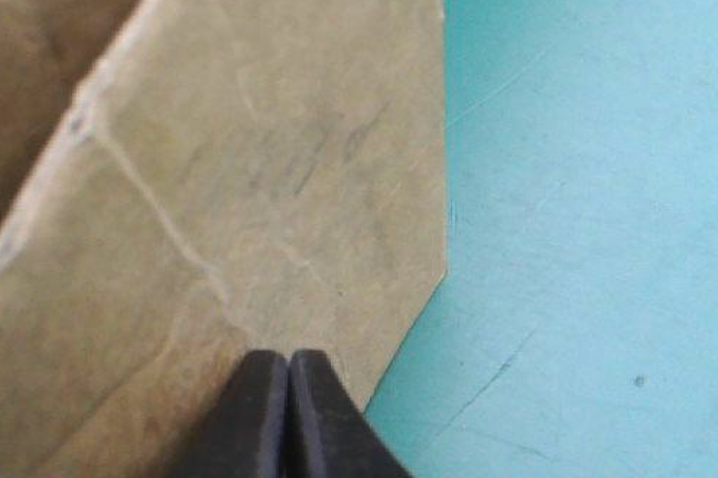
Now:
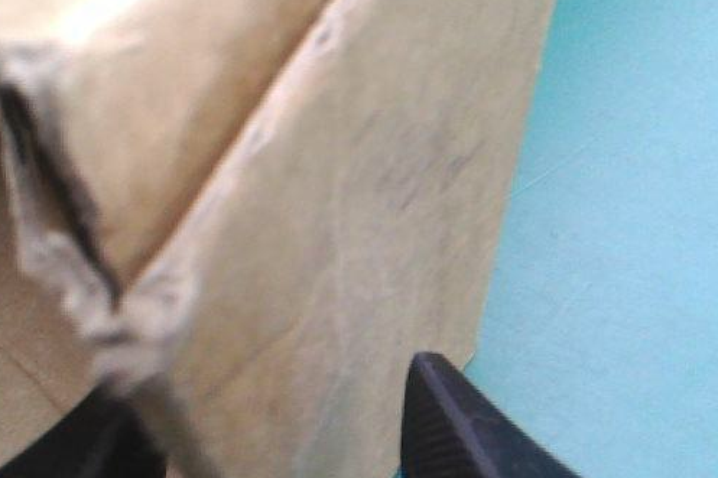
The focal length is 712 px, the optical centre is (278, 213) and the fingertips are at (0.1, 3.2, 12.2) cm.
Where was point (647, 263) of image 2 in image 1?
[617, 158]
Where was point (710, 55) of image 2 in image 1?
out of view
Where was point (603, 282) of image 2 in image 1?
[575, 179]
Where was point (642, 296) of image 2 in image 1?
[613, 190]
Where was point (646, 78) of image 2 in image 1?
out of view
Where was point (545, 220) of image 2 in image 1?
[514, 123]
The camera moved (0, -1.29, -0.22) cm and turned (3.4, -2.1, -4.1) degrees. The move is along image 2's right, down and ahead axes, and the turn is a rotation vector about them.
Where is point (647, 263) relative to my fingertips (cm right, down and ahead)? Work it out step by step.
In image 1: (617, 158)
Lens distortion: small
Without the rotation = (617, 158) rotated by (-3.4, 2.1, 4.1) degrees = (651, 225)
Parallax in y = 225 - 263 = -38 px
Pixels from centre = 225 - 213 = 12 px
Depth = (focal length * move down - pixels from centre * move ahead) / parallax = (712 * (-1.29) - 12 * (-0.22)) / (-38) = (-918.48 - (-2.64)) / (-38) = -915.84 / (-38) = 24.1 cm
Right of the camera = (x - centre x) * depth / focal length = (647 - 278) * 24.1 / 712 = 12.5 cm
Down from the camera = (y - centre y) * depth / focal length = (263 - 213) * 24.1 / 712 = 1.7 cm
Offset = (right, down, depth) - fingertips = (12.5, 1.7, 24.1) - (0.1, 3.2, 12.2) = (12.4, -1.5, 11.9) cm
Between the fingers? no
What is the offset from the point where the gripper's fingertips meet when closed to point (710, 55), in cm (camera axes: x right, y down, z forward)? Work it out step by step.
In image 1: out of view, so can't triangulate
Estimated depth ~ 27.8 cm
Right of the camera ~ 16.6 cm
Down from the camera ~ -6.1 cm
Offset = (right, down, depth) - fingertips = (16.6, -6.1, 27.8) - (0.1, 3.2, 12.2) = (16.5, -9.3, 15.6) cm
Between the fingers? no
